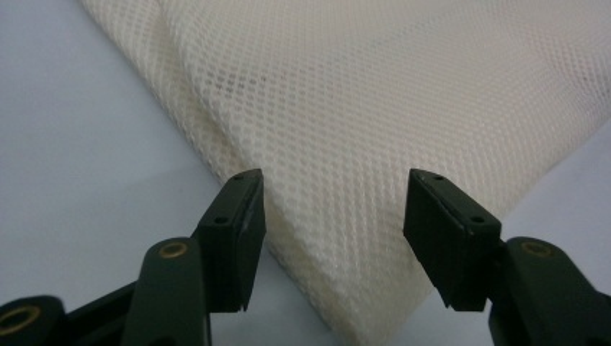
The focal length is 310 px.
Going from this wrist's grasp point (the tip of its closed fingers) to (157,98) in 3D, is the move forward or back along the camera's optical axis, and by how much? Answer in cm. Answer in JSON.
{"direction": "forward", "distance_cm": 3.6}

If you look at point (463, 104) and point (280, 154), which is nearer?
point (280, 154)

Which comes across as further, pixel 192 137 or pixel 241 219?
pixel 192 137

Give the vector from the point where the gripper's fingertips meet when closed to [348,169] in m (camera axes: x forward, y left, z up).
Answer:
(0.005, -0.006, 0.009)

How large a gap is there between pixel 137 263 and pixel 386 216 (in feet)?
0.318

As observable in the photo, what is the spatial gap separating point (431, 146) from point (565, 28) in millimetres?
177

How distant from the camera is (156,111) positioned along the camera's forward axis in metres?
0.149

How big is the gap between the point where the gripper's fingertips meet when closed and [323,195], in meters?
0.005

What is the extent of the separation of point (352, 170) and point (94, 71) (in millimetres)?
134

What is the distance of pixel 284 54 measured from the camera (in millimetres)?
155

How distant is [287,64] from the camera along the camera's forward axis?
5.95 inches

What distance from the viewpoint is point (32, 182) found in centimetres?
12.5

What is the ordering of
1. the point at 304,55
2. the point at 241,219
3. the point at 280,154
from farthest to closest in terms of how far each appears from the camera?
the point at 304,55
the point at 280,154
the point at 241,219

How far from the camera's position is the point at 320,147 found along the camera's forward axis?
12.3cm

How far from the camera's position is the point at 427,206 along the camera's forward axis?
0.279 ft

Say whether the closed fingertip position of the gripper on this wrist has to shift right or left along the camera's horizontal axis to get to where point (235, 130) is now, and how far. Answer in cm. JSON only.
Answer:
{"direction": "left", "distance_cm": 3.6}

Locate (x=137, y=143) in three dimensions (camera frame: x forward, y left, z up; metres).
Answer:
(0.141, 0.076, 0.014)

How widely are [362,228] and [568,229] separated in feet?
0.455

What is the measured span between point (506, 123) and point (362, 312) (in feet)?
0.443

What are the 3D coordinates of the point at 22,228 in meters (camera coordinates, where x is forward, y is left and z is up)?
(0.118, 0.108, -0.021)

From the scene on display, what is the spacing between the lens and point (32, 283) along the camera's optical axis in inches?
4.40

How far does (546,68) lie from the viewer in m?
0.202

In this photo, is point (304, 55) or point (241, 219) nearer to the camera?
point (241, 219)

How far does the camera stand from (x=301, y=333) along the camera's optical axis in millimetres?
124

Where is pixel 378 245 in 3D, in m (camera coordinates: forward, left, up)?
(0.101, -0.023, -0.023)

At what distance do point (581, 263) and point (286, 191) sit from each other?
6.46 inches

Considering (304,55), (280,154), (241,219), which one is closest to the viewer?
(241,219)
